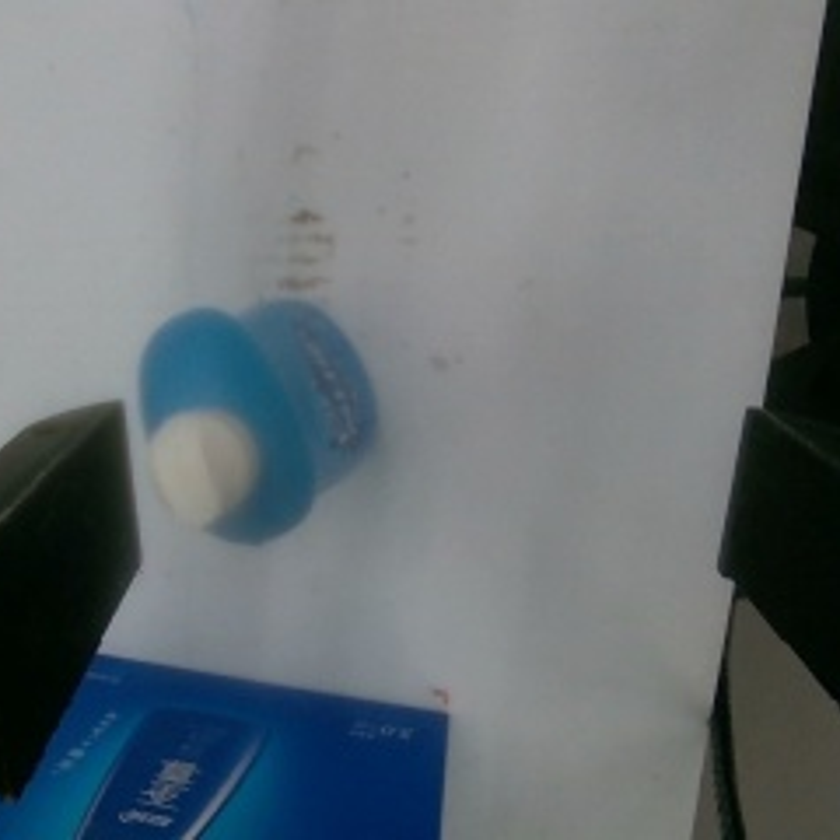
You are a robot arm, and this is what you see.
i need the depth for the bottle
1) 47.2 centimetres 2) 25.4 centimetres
2)
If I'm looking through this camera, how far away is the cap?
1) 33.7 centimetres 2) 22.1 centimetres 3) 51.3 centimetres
2)
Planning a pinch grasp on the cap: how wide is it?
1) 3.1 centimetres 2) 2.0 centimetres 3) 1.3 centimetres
1)
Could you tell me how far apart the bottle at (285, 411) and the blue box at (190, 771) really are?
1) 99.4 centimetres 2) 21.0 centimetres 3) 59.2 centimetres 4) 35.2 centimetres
2)
